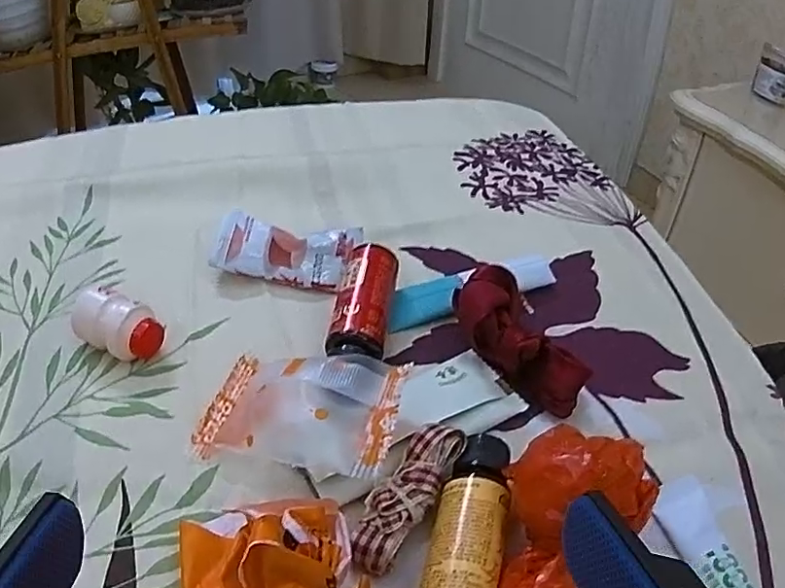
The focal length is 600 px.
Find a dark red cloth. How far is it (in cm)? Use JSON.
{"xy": [518, 329], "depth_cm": 23.4}
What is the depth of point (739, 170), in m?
0.758
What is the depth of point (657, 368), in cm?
23.7
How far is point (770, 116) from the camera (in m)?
0.782
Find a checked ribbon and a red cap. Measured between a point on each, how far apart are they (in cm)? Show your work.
Checked ribbon: pixel (402, 495), depth ≈ 18.6 cm
Red cap: pixel (147, 338), depth ≈ 23.9 cm
Gap in the image plane ≈ 10.9 cm
Depth gap = 23.9 − 18.6 = 5.3 cm
Total distance = √(gap in the image plane² + depth gap²) = √(10.9² + 5.3²) = 12.1 cm
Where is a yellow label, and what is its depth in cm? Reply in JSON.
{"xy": [460, 553], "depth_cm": 16.5}
